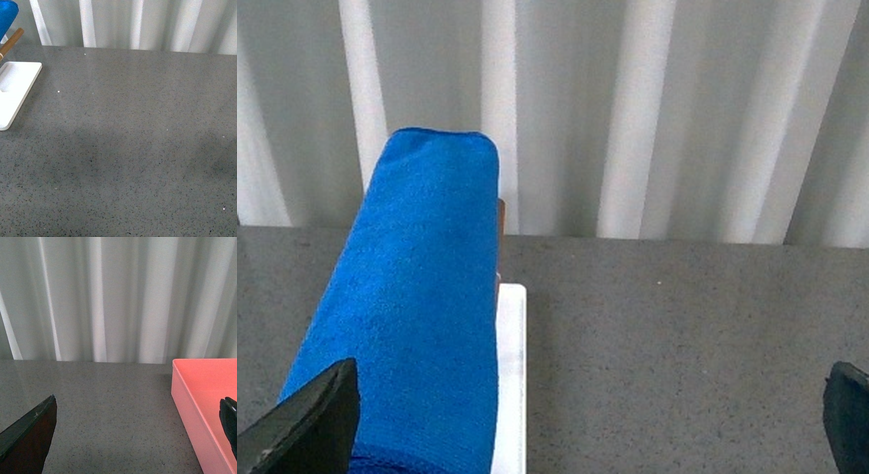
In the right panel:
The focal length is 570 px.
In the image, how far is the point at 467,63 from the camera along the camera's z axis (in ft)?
2.053

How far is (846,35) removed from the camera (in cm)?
60.3

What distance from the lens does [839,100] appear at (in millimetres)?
665

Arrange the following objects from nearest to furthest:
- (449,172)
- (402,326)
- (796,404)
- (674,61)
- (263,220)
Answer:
(402,326), (449,172), (796,404), (674,61), (263,220)

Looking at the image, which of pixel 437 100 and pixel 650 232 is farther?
pixel 650 232

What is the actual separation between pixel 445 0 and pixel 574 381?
401mm

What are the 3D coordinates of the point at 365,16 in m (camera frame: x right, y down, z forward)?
(-0.182, -0.213, 0.554)

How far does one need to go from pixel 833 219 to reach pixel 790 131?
16.2 cm

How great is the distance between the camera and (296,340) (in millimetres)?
509

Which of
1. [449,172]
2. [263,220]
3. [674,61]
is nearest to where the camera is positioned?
[449,172]

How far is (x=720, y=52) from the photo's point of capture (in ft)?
2.062

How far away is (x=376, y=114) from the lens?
0.611m

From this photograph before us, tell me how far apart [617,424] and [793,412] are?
15.1cm

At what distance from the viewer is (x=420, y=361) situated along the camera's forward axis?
0.933 feet

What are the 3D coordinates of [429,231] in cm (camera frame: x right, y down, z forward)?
(-8.0, -0.3, 37.1)

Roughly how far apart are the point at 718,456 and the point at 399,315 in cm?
27.0

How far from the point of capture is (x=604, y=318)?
0.567 metres

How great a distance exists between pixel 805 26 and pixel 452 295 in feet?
1.556

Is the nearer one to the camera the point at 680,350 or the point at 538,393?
the point at 538,393

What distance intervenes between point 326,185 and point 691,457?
520 millimetres

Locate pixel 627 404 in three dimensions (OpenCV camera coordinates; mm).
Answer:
(61, 138, 467)

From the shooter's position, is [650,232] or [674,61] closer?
[674,61]

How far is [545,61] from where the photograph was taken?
0.605m
